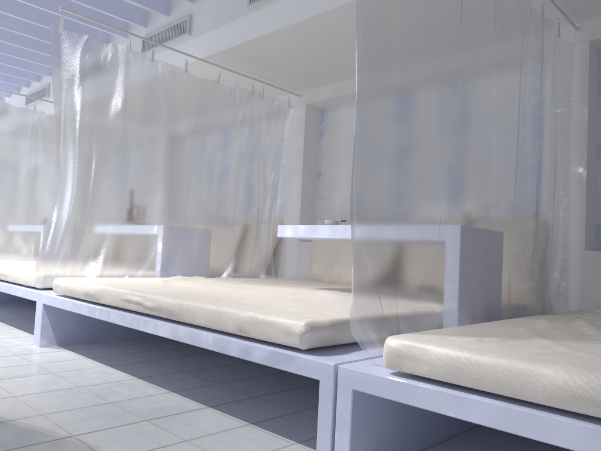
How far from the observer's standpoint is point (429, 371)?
1258 millimetres

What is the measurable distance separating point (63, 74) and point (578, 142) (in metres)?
3.01

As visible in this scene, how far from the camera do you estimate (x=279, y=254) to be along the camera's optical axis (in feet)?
14.9

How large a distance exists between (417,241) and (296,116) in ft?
9.91

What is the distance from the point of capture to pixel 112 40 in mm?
4886

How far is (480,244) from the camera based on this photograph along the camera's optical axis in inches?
81.0

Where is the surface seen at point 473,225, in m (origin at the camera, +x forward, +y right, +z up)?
(2.05, 0.68, 0.00)

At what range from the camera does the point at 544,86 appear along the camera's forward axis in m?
2.60

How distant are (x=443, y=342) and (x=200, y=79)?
3058 mm

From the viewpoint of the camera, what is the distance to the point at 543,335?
146 centimetres

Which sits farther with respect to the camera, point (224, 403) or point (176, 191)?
point (176, 191)

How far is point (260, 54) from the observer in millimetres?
3701

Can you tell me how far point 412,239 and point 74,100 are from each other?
235 centimetres

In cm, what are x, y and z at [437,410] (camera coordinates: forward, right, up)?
(122, 32, -44)

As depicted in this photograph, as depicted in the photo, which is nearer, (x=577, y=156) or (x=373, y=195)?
(x=373, y=195)

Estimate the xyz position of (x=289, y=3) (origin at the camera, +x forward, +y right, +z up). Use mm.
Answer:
(3220, -71, 1374)

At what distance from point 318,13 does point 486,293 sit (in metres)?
1.88

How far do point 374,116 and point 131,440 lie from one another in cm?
124

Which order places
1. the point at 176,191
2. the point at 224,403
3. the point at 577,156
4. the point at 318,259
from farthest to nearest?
1. the point at 318,259
2. the point at 176,191
3. the point at 577,156
4. the point at 224,403

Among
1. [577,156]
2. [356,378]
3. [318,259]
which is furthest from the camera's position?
[318,259]

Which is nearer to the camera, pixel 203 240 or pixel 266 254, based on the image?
pixel 203 240

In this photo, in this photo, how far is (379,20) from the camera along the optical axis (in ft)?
5.12

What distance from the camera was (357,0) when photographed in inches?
58.7
